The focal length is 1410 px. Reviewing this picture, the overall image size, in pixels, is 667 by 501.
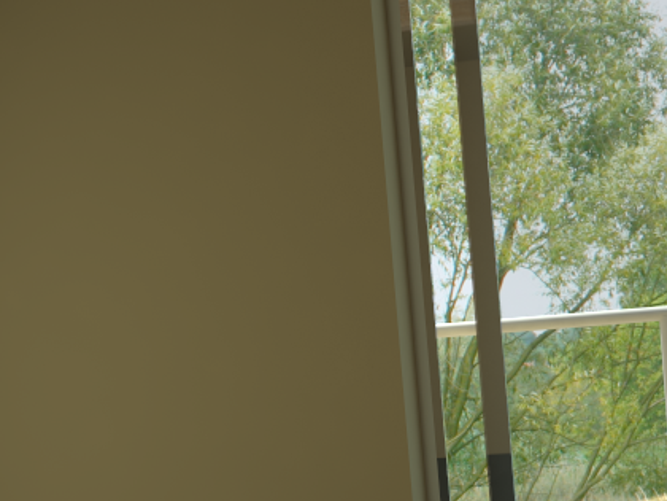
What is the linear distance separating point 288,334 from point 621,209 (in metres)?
0.94

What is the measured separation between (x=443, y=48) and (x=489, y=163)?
33cm

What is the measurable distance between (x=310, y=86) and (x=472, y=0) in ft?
1.61

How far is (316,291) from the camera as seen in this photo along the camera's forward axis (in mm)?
3728

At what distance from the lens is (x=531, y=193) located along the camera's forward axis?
12.3ft

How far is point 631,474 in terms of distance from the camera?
3651mm

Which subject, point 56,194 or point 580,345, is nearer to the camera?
point 580,345

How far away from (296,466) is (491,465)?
1.73 feet

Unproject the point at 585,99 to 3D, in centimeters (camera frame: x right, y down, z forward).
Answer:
(66, -39, 370)

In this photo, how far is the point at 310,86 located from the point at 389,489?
3.52 ft

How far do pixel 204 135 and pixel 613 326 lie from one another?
1.20m

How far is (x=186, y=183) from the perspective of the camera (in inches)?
151

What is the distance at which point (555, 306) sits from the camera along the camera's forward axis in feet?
12.2

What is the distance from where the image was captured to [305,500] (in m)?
3.73

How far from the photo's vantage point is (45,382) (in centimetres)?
395

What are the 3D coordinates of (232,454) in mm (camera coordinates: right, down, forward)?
(-272, 549, 3789)

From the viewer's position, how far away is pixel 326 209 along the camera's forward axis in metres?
3.72

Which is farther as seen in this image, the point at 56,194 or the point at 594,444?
the point at 56,194

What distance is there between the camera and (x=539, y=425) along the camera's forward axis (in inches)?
147

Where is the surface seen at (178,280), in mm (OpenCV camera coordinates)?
(-417, 84, 3840)
